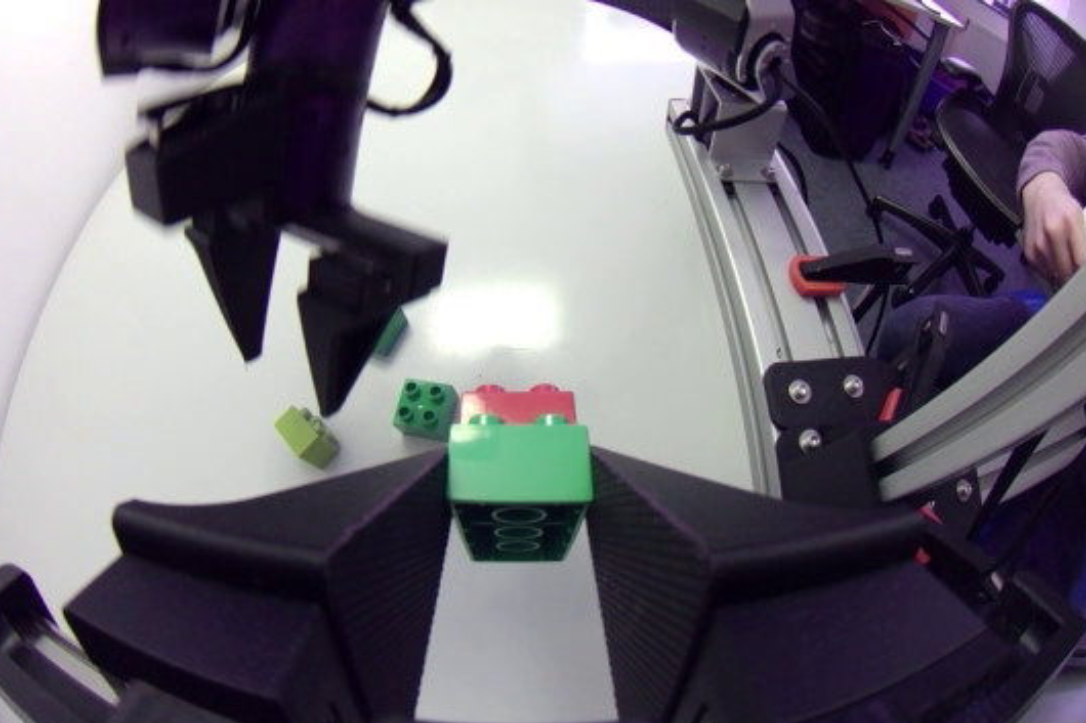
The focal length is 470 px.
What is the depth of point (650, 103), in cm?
43.6
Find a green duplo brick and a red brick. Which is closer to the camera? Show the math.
Green duplo brick: at (521, 461), depth ≈ 10.4 cm
Red brick: at (521, 402), depth ≈ 13.2 cm
Compare the depths: 10.4 < 13.2
Answer: green duplo brick
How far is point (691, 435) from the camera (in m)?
0.265
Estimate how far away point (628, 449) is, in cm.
26.6
